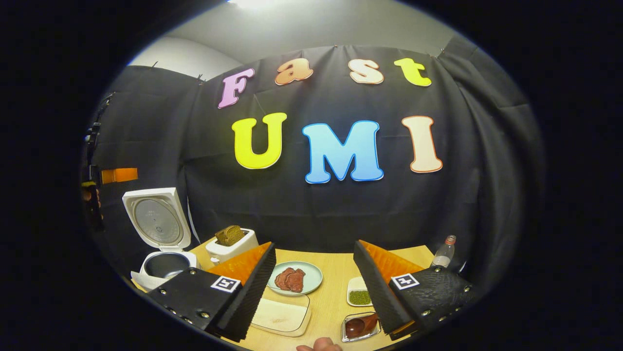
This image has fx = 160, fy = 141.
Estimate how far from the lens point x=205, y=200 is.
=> 79.8 centimetres
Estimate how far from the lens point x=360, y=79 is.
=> 63.1 centimetres
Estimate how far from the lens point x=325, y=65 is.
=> 66.5 centimetres
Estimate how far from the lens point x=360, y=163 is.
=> 63.8 centimetres
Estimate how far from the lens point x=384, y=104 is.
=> 60.8 centimetres
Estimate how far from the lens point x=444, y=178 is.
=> 53.6 centimetres
